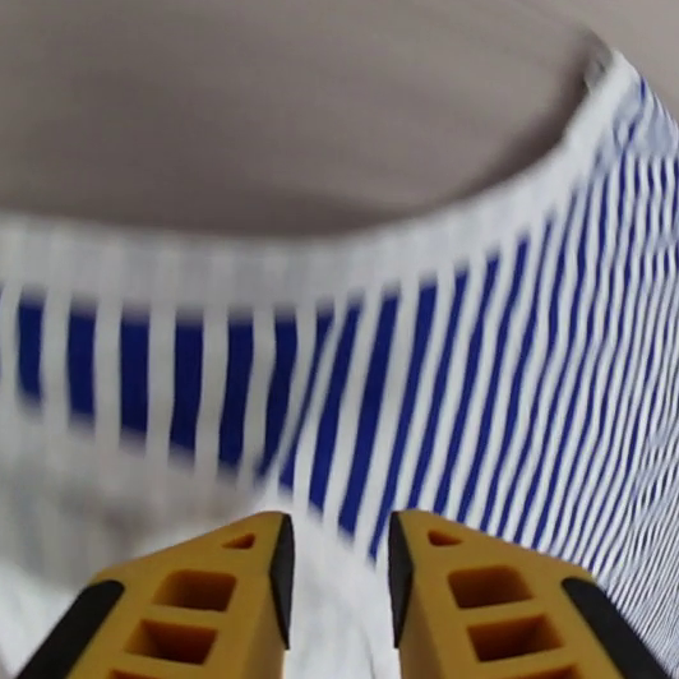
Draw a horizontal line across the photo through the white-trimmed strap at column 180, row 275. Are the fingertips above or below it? Below.
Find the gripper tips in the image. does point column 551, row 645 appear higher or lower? Lower.
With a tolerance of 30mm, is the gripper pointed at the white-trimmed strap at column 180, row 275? Nope.
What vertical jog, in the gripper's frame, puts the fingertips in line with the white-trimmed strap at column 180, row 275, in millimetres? Up by 42mm.
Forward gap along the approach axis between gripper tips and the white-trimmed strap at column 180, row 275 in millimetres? 28mm.
